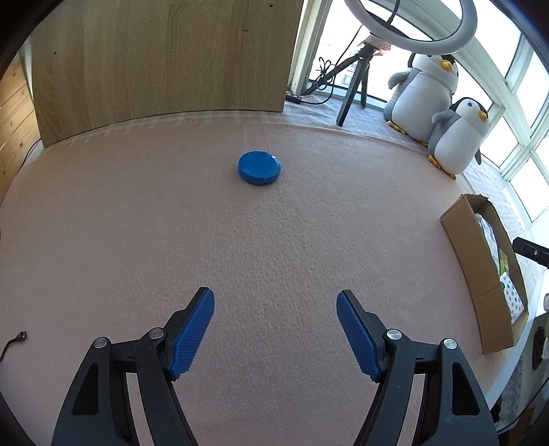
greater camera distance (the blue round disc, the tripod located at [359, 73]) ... The tripod
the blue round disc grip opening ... 0.05 metres
